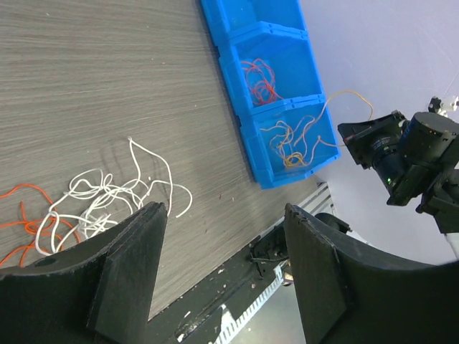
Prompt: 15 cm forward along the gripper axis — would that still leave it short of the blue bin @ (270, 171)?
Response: yes

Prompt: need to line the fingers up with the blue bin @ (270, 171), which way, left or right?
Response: right

